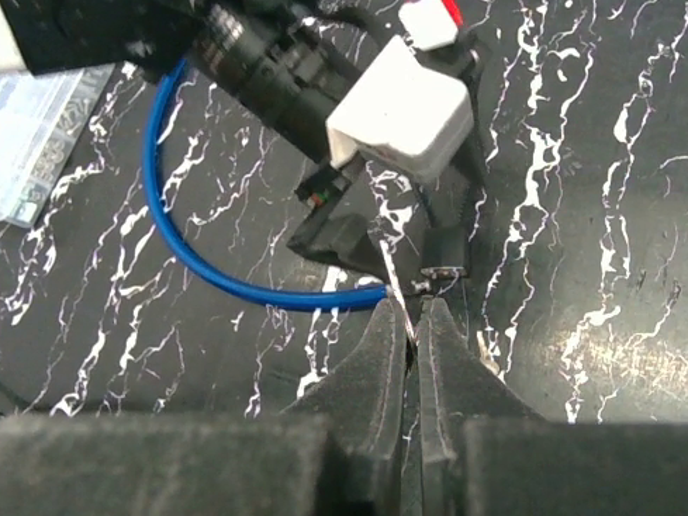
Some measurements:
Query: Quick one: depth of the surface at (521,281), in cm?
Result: Roughly 40.6 centimetres.
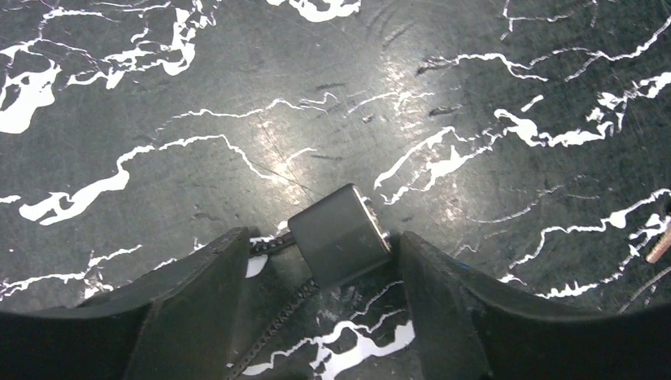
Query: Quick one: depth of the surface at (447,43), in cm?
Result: Roughly 16.1 centimetres.
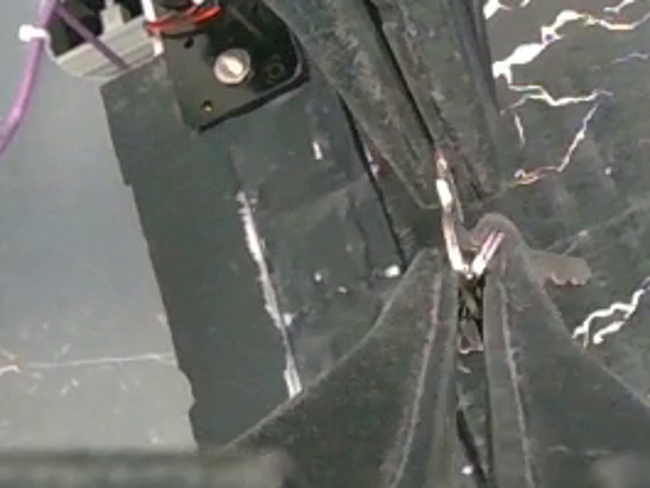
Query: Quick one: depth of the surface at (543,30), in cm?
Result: Roughly 49.8 centimetres.
